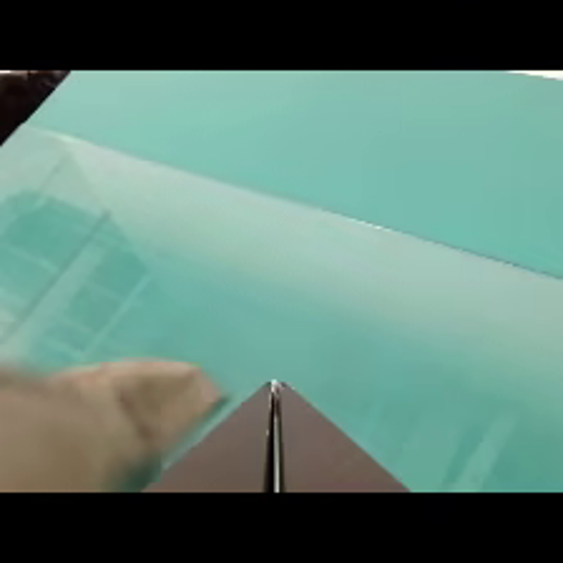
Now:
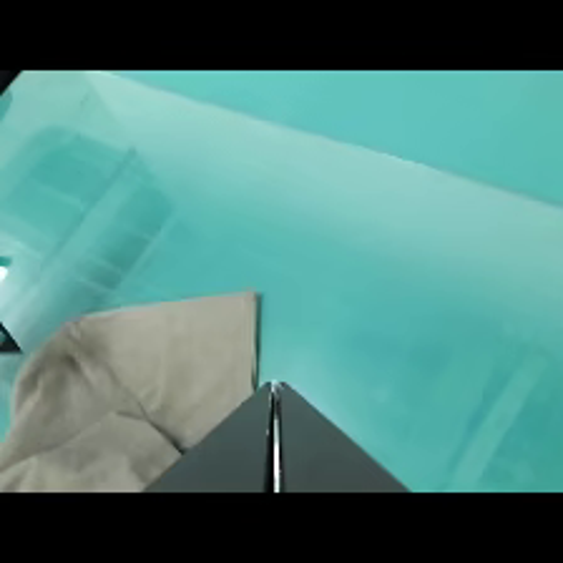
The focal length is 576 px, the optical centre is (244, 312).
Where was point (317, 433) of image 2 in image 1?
on the gripper
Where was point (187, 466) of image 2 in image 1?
on the gripper
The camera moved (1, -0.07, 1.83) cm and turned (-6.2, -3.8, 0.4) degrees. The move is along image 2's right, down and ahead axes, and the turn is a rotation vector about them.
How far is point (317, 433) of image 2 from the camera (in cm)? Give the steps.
Match in image 1: it moves with the camera, so can't triangulate
Depth by eye ≈ 12.9 cm
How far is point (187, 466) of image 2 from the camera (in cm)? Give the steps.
Match in image 1: it moves with the camera, so can't triangulate
Depth by eye ≈ 11.2 cm
